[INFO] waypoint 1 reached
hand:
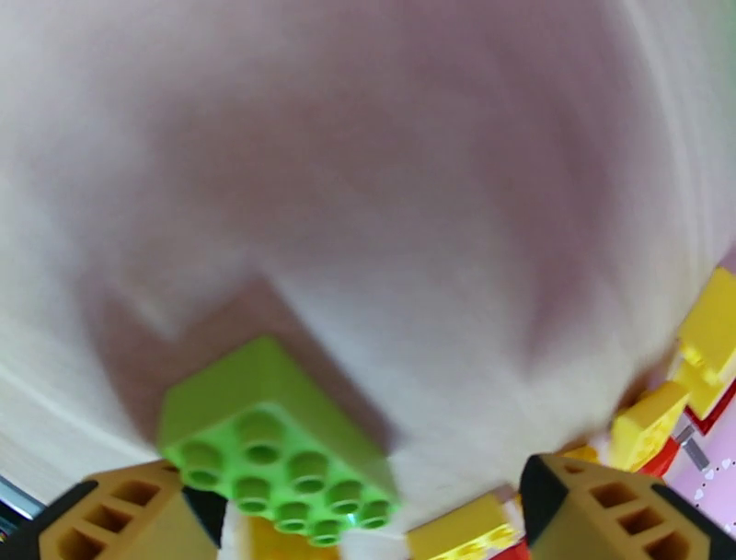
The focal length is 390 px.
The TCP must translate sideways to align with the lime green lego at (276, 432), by 20 millimeters left.
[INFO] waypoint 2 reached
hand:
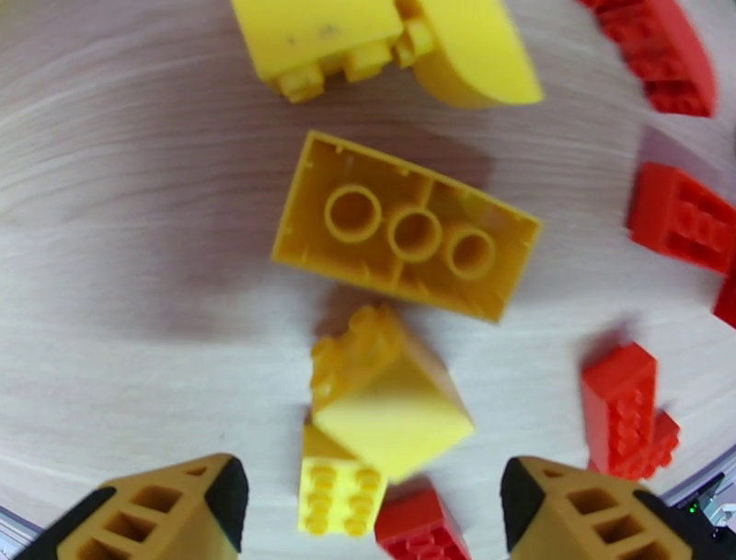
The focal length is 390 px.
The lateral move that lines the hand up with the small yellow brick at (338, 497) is 14 millimeters left.
